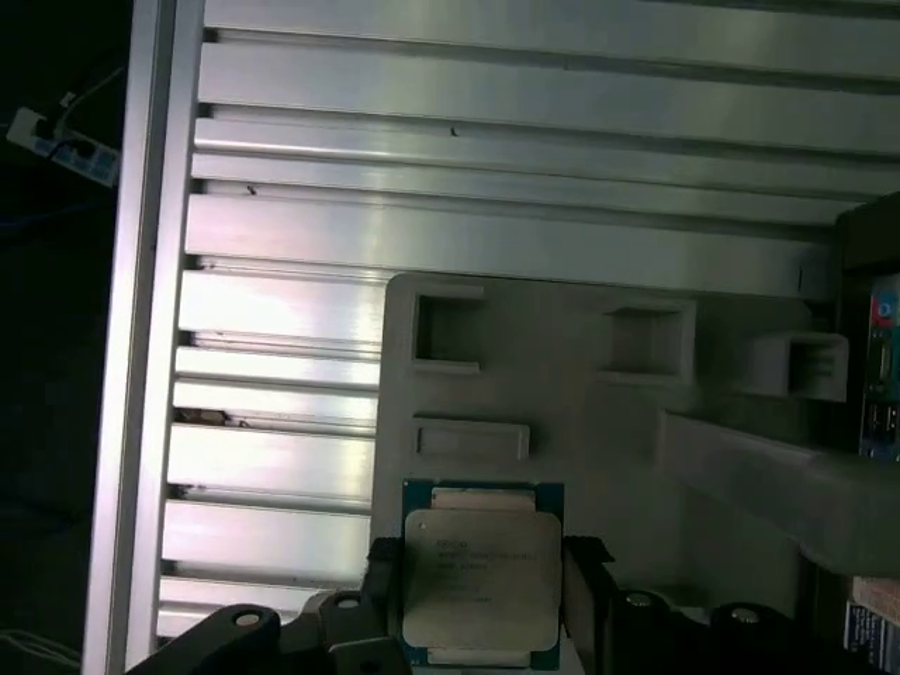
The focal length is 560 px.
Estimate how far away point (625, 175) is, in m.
0.28
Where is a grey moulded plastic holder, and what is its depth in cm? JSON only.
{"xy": [648, 348], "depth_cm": 27.2}
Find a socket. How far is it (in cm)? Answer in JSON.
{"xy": [99, 168], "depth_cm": 102.1}
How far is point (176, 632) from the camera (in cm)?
28.0
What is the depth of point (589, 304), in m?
0.27
